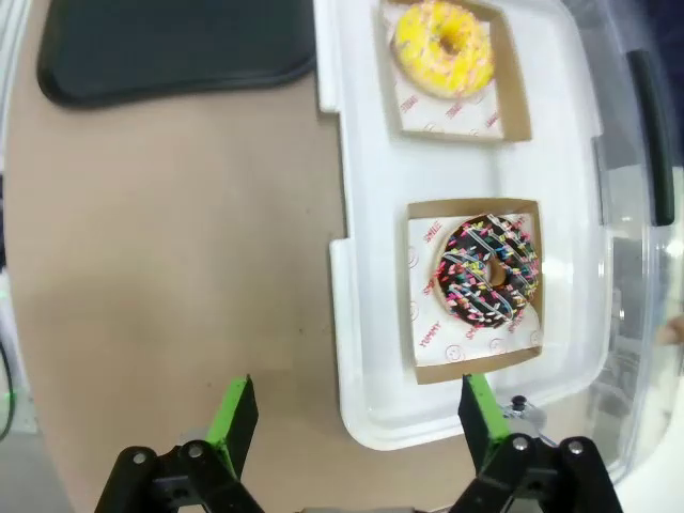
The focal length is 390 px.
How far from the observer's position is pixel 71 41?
24.7 centimetres

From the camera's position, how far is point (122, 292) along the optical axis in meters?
0.28

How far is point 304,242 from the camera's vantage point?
0.30 meters

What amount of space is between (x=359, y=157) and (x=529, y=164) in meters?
0.17

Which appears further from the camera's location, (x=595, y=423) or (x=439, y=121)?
(x=595, y=423)

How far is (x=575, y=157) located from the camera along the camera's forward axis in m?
0.35

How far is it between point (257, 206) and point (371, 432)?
0.20 metres

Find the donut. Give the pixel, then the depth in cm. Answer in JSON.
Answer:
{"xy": [488, 270], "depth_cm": 29.7}

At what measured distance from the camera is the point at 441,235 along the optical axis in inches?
12.35

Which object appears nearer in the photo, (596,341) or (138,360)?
(138,360)

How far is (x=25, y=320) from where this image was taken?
25.6 cm

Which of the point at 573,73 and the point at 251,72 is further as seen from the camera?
the point at 573,73

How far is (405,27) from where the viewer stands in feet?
0.90

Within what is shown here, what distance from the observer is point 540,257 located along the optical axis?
306 mm

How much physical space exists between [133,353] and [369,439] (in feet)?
0.68

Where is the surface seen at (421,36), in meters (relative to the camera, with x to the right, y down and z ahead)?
(0.065, -0.186, 0.274)

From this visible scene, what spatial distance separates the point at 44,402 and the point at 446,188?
415 mm

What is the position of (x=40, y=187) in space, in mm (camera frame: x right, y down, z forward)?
(-259, -66, 253)
